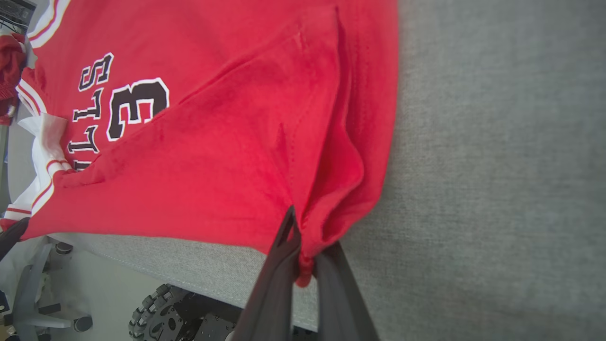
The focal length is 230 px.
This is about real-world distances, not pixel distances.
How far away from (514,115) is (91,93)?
28.8 cm

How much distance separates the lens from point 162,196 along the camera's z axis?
155 mm

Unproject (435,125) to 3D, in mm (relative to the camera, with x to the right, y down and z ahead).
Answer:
(50, -24, 88)

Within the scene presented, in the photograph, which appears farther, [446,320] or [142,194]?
[142,194]

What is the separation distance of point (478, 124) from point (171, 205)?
0.17m

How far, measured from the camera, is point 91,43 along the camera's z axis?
0.20m

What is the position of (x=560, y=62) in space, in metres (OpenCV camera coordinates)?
(0.083, -0.040, 0.070)

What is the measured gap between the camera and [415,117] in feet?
0.30

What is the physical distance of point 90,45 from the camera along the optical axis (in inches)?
7.67

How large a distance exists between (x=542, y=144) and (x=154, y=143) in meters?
0.20

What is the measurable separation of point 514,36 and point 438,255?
8.2 centimetres

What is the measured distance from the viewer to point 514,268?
0.08m

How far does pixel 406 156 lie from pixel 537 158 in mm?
41

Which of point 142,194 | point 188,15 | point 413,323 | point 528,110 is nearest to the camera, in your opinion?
point 528,110

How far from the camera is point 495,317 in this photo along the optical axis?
3.23 inches

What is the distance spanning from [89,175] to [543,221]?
28.6 centimetres

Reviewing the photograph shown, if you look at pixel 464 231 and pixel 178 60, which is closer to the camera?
pixel 464 231

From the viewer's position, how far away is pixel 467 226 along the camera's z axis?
0.09m

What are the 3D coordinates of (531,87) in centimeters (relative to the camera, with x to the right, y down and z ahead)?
(7.5, -3.3, 7.4)

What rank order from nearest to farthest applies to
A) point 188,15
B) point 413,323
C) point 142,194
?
point 413,323 → point 188,15 → point 142,194

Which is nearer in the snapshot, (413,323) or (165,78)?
(413,323)

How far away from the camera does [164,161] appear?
0.509 feet

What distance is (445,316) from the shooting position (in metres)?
0.09
